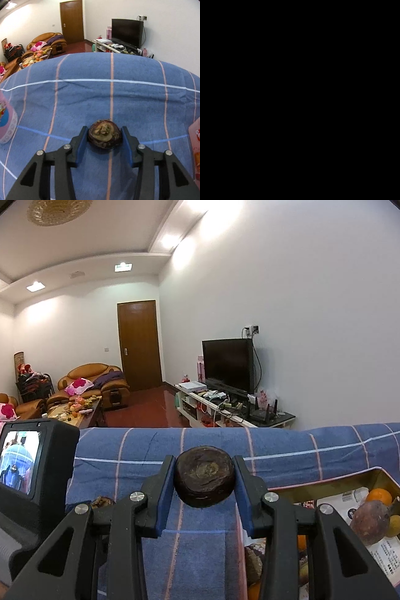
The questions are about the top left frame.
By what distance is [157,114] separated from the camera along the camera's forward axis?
0.13 metres

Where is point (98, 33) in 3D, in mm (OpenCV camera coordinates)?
(-78, -2031, 2360)

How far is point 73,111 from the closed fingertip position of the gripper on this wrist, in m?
0.05

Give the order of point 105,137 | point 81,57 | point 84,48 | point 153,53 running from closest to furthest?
1. point 105,137
2. point 81,57
3. point 153,53
4. point 84,48

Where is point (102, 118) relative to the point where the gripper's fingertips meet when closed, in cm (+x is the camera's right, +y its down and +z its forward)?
(-0.2, -1.6, 0.3)

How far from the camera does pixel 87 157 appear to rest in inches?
3.96

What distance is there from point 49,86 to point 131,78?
13.6 cm

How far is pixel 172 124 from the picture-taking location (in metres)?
0.12

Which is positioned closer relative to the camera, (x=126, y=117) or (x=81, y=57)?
(x=126, y=117)

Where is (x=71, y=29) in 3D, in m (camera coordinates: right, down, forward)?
(-1.170, -2.850, 2.886)

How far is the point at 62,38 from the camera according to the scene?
2484mm

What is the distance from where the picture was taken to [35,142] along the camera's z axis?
108 mm

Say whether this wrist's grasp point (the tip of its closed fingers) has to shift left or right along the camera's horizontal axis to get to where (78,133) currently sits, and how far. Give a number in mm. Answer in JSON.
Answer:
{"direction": "left", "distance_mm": 35}

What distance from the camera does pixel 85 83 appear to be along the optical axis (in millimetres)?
140

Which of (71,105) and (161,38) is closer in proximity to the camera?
(71,105)

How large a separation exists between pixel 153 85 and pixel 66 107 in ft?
0.46

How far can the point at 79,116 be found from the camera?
0.13 m

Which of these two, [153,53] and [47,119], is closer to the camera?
[47,119]

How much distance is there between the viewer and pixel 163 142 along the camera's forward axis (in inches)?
4.17

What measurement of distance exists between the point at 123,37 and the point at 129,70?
1598 mm

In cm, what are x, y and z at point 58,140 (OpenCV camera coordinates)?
(-5.9, 5.6, 11.3)

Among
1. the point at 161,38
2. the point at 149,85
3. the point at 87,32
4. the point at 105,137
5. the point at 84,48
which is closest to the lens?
the point at 105,137

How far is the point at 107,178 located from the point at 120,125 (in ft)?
0.24

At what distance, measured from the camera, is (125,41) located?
130.3 cm

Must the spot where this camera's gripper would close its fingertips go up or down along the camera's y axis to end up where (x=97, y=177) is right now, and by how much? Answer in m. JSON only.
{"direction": "down", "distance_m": 0.048}

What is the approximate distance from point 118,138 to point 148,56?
4.101 ft

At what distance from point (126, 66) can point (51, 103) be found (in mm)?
136
